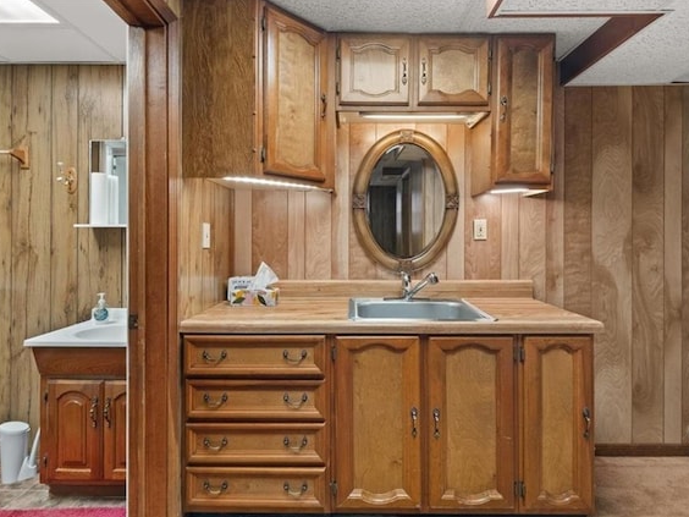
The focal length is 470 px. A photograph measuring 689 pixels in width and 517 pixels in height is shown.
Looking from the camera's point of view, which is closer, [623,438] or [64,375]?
[64,375]

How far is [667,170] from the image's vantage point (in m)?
2.53

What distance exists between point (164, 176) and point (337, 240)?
104 centimetres

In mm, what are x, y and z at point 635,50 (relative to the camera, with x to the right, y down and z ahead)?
(1264, -901, 2028)

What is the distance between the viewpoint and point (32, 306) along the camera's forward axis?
2552 millimetres

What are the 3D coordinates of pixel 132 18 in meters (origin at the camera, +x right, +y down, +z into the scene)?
(-0.76, -0.86, 1.68)

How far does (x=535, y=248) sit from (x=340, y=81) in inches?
53.7

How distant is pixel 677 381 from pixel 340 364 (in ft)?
6.47

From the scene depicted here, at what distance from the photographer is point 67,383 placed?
2.06 m

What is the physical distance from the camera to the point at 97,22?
2105 mm

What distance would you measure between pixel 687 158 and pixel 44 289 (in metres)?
3.56

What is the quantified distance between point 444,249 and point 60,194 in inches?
83.3

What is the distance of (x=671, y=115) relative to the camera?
2.53 metres

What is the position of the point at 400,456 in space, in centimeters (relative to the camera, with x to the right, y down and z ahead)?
(22, 78, 185)

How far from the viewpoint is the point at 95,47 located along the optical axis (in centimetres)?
235

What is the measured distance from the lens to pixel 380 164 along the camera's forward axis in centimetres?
254

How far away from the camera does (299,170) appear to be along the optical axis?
2.06 metres

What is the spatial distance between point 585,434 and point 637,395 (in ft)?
3.19

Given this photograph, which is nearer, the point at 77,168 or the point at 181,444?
the point at 181,444

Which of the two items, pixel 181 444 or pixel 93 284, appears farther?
pixel 93 284

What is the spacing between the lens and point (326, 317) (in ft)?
6.38
